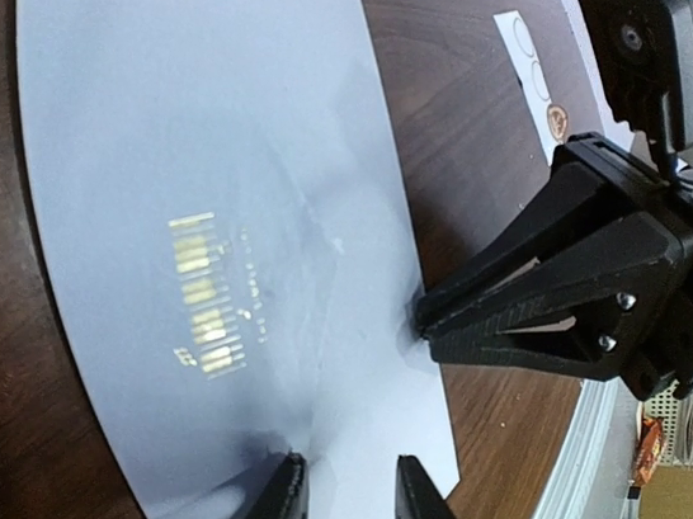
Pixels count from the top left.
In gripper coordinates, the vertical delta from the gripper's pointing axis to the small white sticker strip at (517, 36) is 12.1 centimeters up.
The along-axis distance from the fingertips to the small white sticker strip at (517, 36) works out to 25.7 centimeters.
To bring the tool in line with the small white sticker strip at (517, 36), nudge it right.
